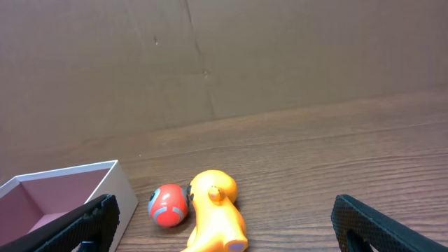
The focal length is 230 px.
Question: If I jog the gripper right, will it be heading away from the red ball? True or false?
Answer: True.

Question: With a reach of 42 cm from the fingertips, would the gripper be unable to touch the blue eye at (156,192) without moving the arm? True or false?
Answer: False.

